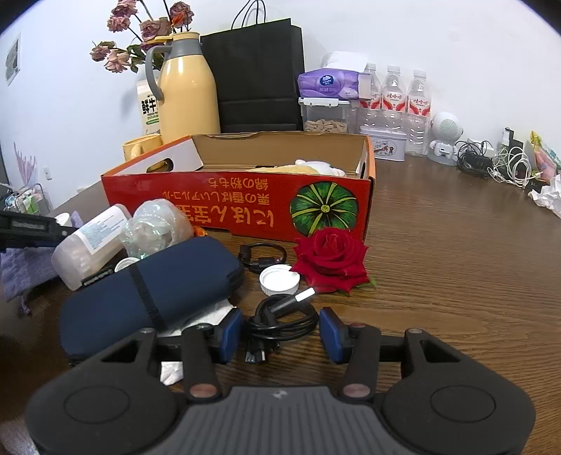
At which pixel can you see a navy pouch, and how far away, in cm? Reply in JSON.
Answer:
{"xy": [150, 294], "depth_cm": 14.3}

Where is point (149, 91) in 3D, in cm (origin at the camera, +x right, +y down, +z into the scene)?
(-34.2, -41.8, 51.8)

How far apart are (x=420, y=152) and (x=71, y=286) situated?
0.716 m

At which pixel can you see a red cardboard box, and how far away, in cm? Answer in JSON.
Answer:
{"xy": [242, 206], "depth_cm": 23.8}

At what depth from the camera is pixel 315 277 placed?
18.2 centimetres

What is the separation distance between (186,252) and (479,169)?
644 mm

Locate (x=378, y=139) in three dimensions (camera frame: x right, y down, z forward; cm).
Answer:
(20.6, -23.9, 48.6)

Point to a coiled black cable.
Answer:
(280, 318)

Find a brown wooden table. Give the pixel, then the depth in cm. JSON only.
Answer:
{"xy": [455, 252], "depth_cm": 22.7}

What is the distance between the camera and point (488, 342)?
13.6 cm

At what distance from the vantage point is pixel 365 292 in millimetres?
191

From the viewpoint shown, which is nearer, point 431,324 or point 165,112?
point 431,324

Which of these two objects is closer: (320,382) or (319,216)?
(320,382)

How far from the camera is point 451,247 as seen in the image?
0.234 metres

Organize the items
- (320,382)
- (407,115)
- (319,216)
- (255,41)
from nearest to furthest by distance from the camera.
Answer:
(320,382), (319,216), (255,41), (407,115)

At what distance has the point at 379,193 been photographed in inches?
13.65

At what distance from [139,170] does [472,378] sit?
41.7cm

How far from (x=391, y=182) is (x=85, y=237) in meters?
0.420

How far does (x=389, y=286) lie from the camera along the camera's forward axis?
0.635ft

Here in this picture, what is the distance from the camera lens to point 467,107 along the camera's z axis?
463 mm

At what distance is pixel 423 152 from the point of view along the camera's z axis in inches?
21.71
